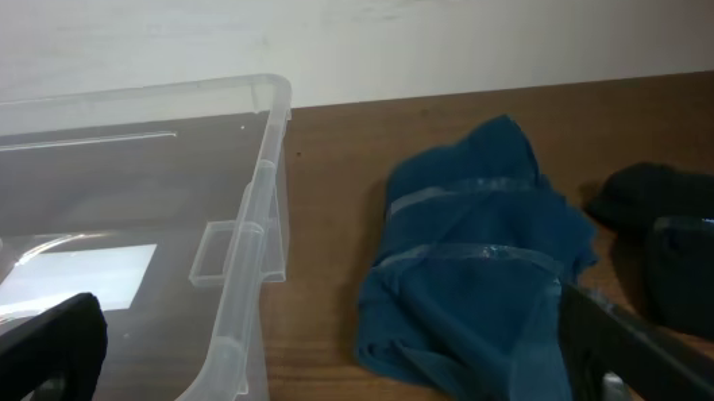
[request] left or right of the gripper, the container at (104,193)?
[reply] left
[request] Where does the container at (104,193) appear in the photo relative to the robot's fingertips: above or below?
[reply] above
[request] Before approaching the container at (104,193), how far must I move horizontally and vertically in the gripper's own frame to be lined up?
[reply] left 18.7cm, down 12.1cm
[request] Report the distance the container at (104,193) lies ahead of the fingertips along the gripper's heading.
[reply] 26.8cm
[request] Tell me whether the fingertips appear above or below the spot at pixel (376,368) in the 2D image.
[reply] above
